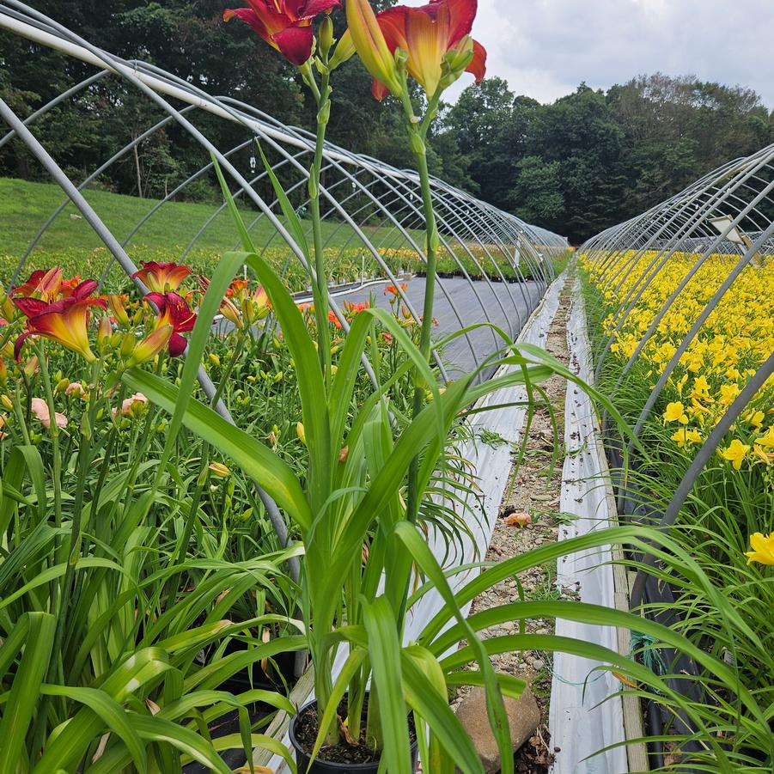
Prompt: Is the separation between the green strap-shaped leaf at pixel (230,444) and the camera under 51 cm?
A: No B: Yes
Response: A: No

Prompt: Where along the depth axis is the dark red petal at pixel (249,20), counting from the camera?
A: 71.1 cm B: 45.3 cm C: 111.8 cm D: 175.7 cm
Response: C: 111.8 cm

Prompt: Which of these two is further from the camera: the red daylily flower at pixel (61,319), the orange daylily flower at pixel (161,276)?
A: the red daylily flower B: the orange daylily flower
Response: B: the orange daylily flower

